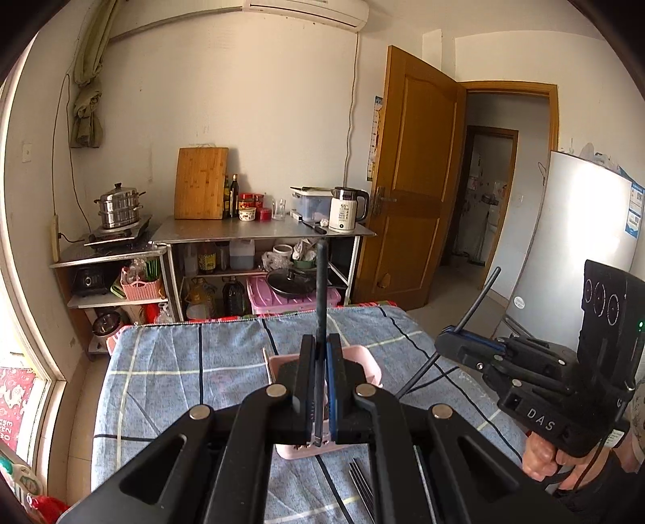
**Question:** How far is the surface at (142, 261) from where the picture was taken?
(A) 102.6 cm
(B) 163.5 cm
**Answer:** A

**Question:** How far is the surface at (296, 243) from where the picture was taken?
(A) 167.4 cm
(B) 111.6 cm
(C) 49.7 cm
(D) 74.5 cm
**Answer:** A

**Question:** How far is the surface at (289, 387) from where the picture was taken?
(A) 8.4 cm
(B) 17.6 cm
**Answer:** A

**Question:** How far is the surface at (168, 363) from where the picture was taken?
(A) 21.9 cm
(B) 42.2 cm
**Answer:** B

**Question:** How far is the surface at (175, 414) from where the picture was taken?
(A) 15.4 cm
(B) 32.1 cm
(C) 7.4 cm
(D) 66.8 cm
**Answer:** B

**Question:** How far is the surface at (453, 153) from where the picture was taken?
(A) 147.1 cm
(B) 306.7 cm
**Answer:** A

